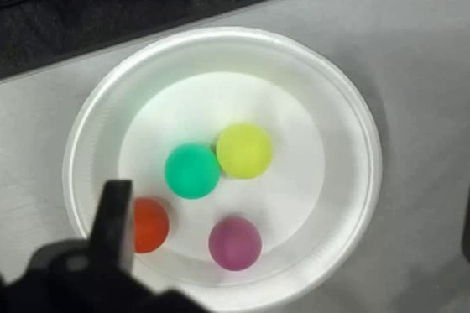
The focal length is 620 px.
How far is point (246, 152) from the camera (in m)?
0.42
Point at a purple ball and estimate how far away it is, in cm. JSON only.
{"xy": [236, 236], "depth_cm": 44.2}
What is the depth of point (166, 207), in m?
0.47
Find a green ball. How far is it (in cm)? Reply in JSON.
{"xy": [191, 169], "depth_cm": 42.9}
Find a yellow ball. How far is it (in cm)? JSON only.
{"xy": [243, 146], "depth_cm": 42.4}
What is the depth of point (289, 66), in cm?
41.6
